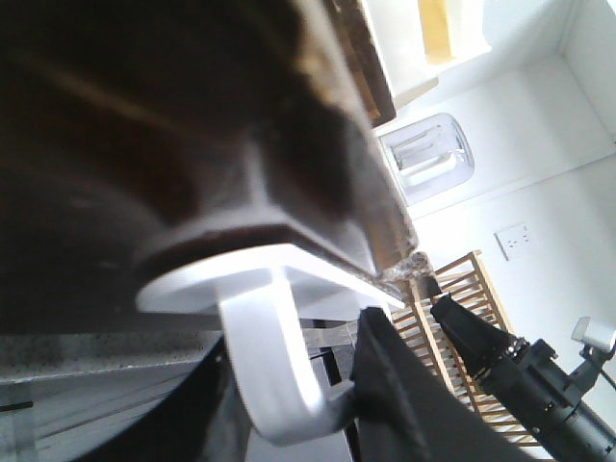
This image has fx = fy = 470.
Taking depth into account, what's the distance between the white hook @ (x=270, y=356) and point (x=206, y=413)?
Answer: Around 1.9 cm.
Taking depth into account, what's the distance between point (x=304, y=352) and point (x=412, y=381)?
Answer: Around 2.1 cm.
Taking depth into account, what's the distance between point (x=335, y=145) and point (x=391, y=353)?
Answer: Around 4.3 cm.
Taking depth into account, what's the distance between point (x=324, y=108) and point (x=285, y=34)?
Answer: Around 1.6 cm.
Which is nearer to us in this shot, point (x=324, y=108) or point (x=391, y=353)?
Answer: Point (x=324, y=108).
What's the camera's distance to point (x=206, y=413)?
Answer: Around 7.2 cm.
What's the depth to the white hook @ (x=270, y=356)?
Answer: Around 8.9 cm.
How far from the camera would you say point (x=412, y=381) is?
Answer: Around 8.3 cm.
